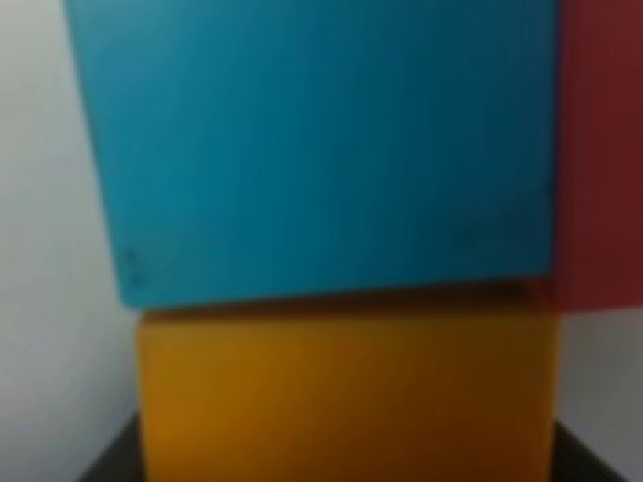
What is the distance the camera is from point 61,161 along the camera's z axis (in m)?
0.110

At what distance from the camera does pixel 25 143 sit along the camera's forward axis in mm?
108

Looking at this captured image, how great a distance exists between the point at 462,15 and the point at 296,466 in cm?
5.0

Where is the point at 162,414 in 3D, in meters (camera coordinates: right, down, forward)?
(-0.017, 0.019, 0.089)

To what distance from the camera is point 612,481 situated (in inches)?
3.65

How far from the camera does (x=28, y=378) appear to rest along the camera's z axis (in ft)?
0.389

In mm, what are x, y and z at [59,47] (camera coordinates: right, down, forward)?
(-34, -25, 105)

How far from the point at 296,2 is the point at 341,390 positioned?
0.132 ft

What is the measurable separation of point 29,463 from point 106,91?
5.9 cm

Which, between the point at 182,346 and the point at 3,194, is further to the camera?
the point at 3,194

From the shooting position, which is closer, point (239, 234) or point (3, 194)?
point (239, 234)

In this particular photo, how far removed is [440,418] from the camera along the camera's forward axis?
0.294 ft

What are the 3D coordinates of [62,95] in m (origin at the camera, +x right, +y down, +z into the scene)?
(-0.034, -0.019, 0.107)

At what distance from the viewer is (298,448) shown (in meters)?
0.090

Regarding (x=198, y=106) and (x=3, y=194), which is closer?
(x=198, y=106)

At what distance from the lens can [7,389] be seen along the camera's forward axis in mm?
119

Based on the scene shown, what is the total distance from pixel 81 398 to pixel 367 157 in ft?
0.212

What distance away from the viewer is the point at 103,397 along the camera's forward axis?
4.73 inches

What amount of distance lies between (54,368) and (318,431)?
48 mm

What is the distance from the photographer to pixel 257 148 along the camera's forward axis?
0.078 m

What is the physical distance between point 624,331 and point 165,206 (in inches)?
2.96
